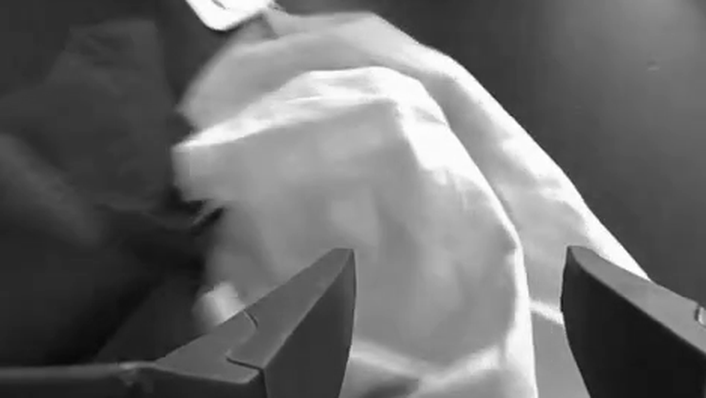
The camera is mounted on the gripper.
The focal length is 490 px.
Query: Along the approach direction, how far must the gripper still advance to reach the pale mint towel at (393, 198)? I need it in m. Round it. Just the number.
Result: 0.04
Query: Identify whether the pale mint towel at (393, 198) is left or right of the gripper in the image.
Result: left
